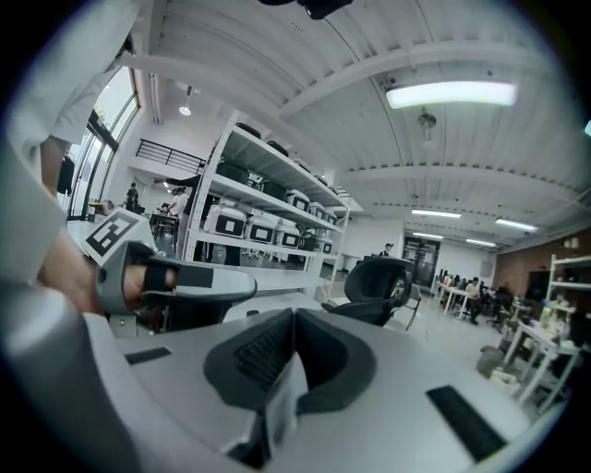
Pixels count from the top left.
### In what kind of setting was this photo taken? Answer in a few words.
A large indoor workspace

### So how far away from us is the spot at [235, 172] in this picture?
1.06m

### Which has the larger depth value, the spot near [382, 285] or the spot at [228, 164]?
the spot at [228, 164]

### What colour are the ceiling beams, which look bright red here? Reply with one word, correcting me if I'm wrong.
White

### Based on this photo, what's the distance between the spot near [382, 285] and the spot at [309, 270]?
2.26m

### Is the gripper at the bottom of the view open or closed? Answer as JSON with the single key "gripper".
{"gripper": "closed"}

